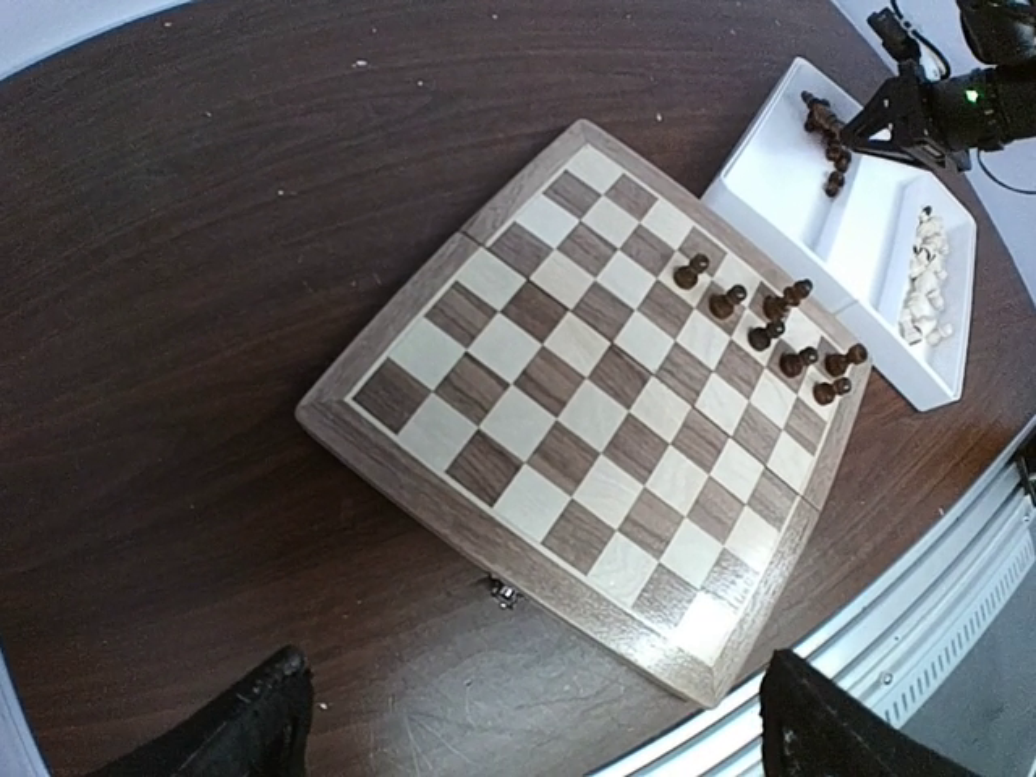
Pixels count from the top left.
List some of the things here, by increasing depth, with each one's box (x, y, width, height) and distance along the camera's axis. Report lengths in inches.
- wooden chess board: [298, 121, 571, 583]; 11.8 in
- dark brown chess piece: [709, 285, 37, 36]; 12.8 in
- dark brown chess piece: [673, 253, 36, 37]; 12.9 in
- dark brown chess piece: [779, 346, 40, 33]; 12.9 in
- dark brown chess piece: [748, 321, 37, 30]; 12.9 in
- dark brown chess piece: [813, 377, 38, 28]; 13.1 in
- dark brown chess piece: [824, 343, 45, 34]; 13.4 in
- white chess piece: [898, 308, 25, 37]; 15.7 in
- white chess piece: [911, 267, 31, 31]; 16.6 in
- white plastic tray: [703, 58, 273, 353]; 16.7 in
- dark brown chess piece: [824, 170, 21, 29]; 16.9 in
- white chess piece: [910, 248, 24, 32]; 17.0 in
- white chess piece: [921, 235, 28, 22]; 17.6 in
- white chess piece: [916, 215, 29, 26]; 17.9 in

